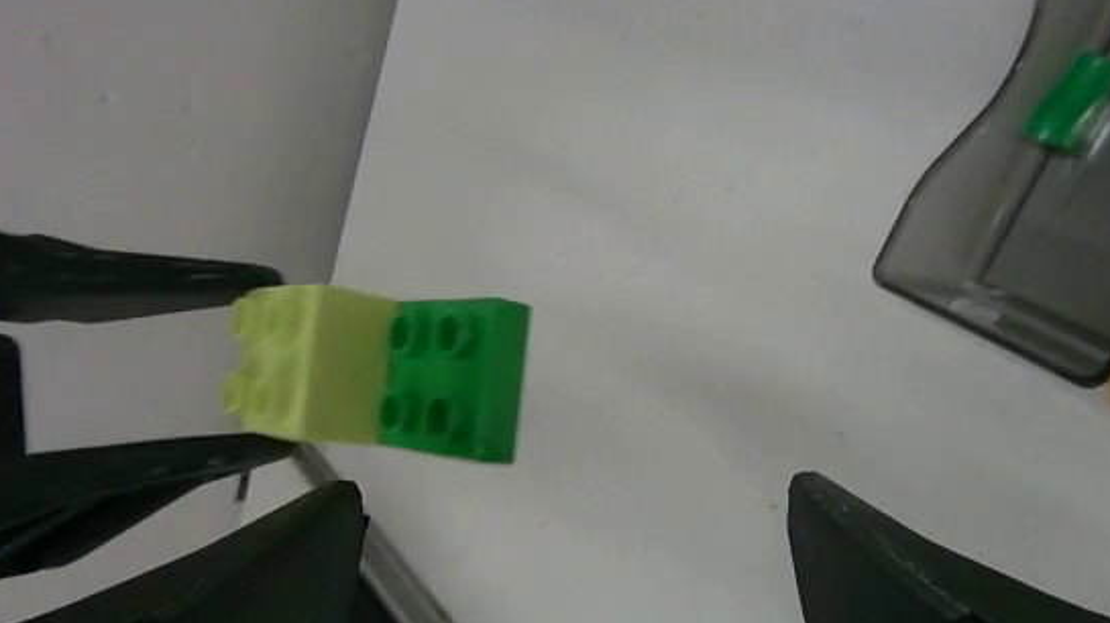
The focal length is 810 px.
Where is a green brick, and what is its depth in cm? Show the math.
Location: (451, 402)
Endpoints: (444, 454), (461, 302)
Size in the image = √((461 - 444)² + (454 - 302)²) = 153 px
Actual size ≈ 3.0 cm
Distance from the camera = focal length × actual size / size in the image = 810 × 3.0 / 153 = 15.9 cm
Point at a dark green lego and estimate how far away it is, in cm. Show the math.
Location: (1062, 123)
Endpoints: (1055, 86), (1100, 113)
Size in the image = √((1100 - 1055)² + (113 - 86)²) = 52 px
Actual size ≈ 1.8 cm
Distance from the camera = focal length × actual size / size in the image = 810 × 1.8 / 52 = 28.0 cm
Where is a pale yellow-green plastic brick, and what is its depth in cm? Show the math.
Location: (310, 377)
Endpoints: (296, 438), (318, 285)
Size in the image = √((318 - 296)² + (438 - 285)²) = 155 px
Actual size ≈ 3.1 cm
Distance from the camera = focal length × actual size / size in the image = 810 × 3.1 / 155 = 16.2 cm
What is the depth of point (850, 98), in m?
0.345
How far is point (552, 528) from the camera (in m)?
0.484
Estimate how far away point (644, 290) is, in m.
0.430
